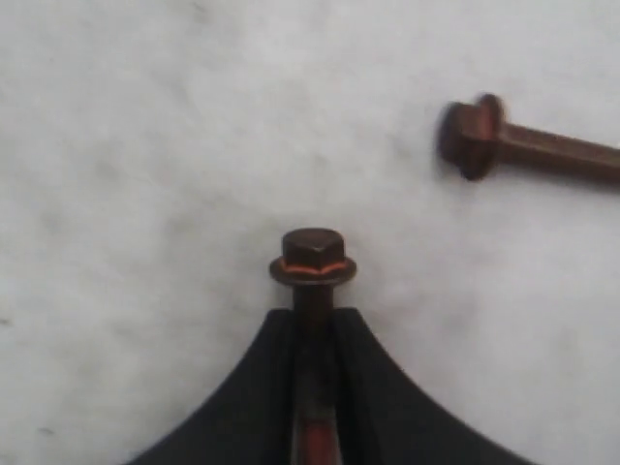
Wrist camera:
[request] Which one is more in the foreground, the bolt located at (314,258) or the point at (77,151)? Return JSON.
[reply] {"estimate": "bolt located at (314,258)"}
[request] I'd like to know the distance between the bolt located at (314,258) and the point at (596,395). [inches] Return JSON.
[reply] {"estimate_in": 3.6}
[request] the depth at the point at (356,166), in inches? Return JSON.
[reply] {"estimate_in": 5.1}
